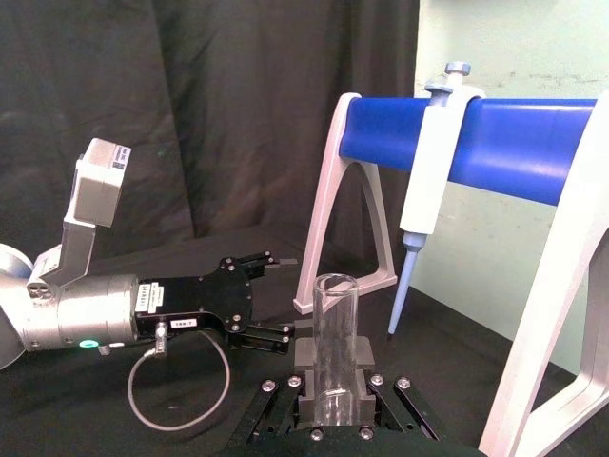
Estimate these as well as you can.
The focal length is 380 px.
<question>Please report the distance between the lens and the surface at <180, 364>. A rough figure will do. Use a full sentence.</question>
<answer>The surface at <180, 364> lies at roughly 409 mm from the camera.</answer>
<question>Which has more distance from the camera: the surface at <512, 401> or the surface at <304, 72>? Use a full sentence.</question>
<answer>Between the surface at <304, 72> and the surface at <512, 401>, the object deeper in the scene is the surface at <304, 72>.</answer>
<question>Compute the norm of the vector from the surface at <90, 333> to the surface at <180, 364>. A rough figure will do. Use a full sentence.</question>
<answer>The estimated distance from the surface at <180, 364> to the surface at <90, 333> is 138 mm.</answer>
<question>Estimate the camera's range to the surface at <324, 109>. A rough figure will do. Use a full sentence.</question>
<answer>The surface at <324, 109> appears at a camera distance of 803 mm.</answer>
